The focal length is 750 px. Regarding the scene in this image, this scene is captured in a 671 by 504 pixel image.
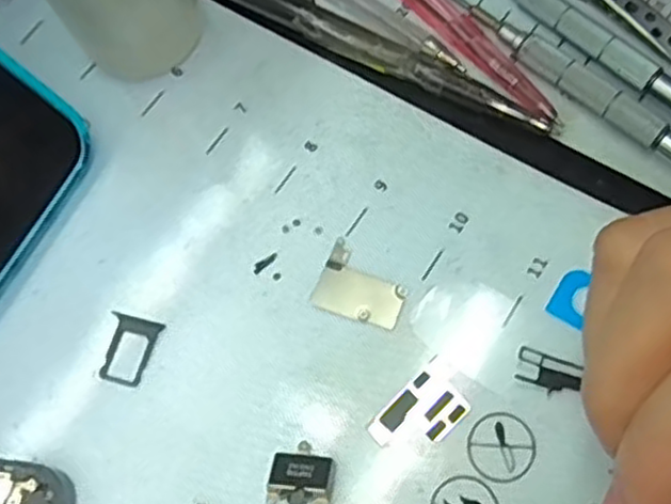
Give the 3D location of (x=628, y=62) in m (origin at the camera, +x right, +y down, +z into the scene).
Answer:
(0.087, -0.056, 0.211)

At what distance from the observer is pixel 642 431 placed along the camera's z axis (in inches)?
4.93

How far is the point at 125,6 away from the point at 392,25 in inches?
3.07

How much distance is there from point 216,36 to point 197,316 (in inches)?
3.64

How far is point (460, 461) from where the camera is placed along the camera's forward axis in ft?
0.614

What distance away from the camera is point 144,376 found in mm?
206

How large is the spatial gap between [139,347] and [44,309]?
0.099 ft

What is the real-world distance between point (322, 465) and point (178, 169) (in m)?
0.097

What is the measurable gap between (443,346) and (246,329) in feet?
0.175

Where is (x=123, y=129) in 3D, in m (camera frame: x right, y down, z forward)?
(-0.063, -0.037, 0.233)

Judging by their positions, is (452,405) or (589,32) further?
(589,32)

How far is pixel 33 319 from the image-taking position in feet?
0.707

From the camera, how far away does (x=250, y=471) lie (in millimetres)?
193

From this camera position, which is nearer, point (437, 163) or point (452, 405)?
point (452, 405)

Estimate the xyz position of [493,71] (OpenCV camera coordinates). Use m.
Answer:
(0.048, -0.055, 0.220)

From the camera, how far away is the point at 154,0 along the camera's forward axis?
221 mm

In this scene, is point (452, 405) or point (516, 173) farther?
point (516, 173)

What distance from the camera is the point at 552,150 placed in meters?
0.213

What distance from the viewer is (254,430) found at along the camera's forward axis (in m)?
0.197

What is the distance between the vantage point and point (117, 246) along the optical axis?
0.220 metres

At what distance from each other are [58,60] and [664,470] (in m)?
0.214
